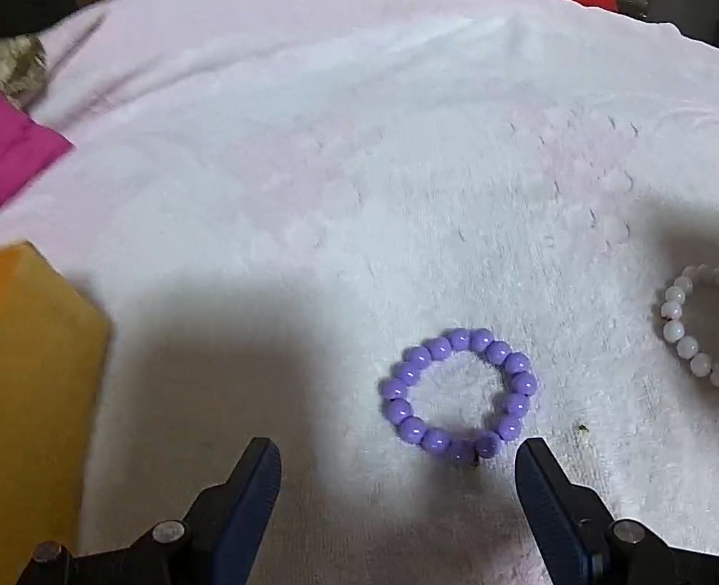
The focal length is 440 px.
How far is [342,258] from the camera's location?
19.2cm

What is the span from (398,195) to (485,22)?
12.50 inches

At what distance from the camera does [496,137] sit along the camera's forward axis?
0.237m

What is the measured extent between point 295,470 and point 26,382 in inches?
3.97

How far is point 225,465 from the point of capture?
14.0 cm

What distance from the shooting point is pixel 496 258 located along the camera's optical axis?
18.4cm

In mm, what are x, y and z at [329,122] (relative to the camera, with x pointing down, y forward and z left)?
(-107, 263, 20)

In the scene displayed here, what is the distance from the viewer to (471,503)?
12.5 cm

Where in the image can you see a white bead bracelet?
(714,334)

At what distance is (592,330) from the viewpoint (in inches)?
6.18

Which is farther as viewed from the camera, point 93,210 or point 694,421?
point 93,210

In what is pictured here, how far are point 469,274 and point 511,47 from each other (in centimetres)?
28.1

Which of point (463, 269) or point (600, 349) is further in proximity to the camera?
point (463, 269)

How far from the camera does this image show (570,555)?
2.66 inches

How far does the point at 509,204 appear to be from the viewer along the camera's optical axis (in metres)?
0.203

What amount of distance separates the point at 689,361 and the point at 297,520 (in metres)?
0.163

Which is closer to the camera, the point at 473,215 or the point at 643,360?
the point at 643,360

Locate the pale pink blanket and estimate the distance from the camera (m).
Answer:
[395, 163], 0.229 m

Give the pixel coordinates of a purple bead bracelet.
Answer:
(458, 396)

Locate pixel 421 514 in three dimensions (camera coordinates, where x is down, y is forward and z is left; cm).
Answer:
(6.9, 12.4, -1.9)
